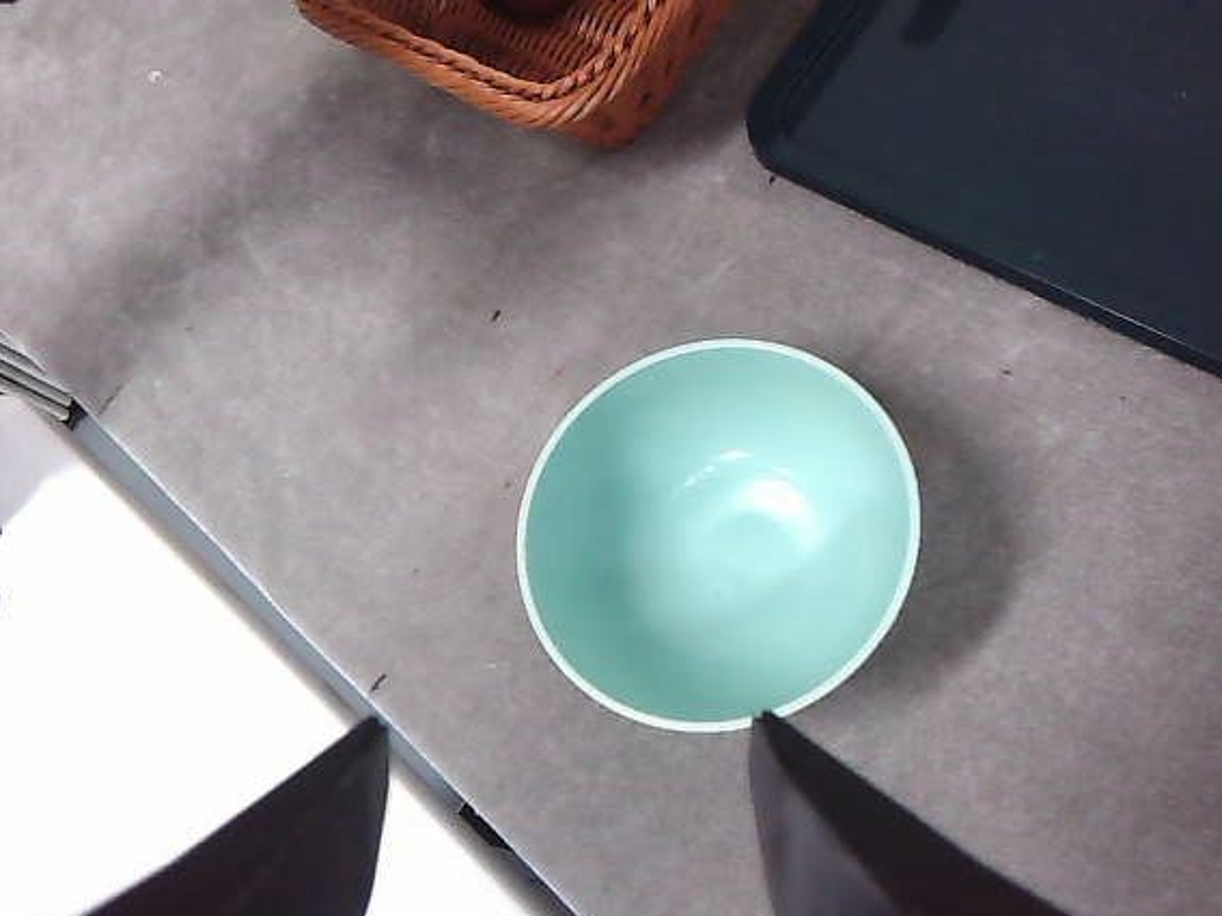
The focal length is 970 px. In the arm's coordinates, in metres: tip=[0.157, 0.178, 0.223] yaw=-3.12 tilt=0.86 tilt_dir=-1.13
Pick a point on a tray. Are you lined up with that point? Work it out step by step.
Tray: pixel (1022, 151)
Where the gripper would land if it went straight down: (849, 852)
Error right in the image ≈ 0.084 m
Error up in the image ≈ 0.225 m
Image right, in the arm's axes = (cos(yaw), sin(yaw)) = (cos(-3.12), sin(-3.12)) = (-1.000, -0.022)
Image up, in the arm's axes = (-sin(yaw), cos(yaw)) = (0.022, -1.000)
Move = error right * image right + error up * image up = 0.084 * (-1.000, -0.022) + 0.225 * (0.022, -1.000) = (-0.079, -0.227) m
Target = tip + move = (0.157, 0.178) + (-0.079, -0.227) = (0.078, -0.049) m
Distance to move = sqrt((-0.079)^2 + (-0.227)^2) = 0.240 m
Lined up (within 0.02 m)? 0.240 >= 0.02, so no
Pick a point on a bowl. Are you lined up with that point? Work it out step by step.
Bowl: pixel (720, 529)
Where the gripper would land if it went straight down: (849, 852)
Error right in the image ≈ -0.031 m
Error up in the image ≈ 0.105 m
Image right, in the arm's axes = (cos(yaw), sin(yaw)) = (cos(-3.12), sin(-3.12)) = (-1.000, -0.022)
Image up, in the arm's axes = (-sin(yaw), cos(yaw)) = (0.022, -1.000)
Move = error right * image right + error up * image up = -0.031 * (-1.000, -0.022) + 0.105 * (0.022, -1.000) = (0.033, -0.104) m
Target = tip + move = (0.157, 0.178) + (0.033, -0.104) = (0.190, 0.074) m
Distance to move = sqrt(0.033^2 + (-0.104)^2) = 0.109 m
Lined up (within 0.02 m)? 0.109 >= 0.02, so no
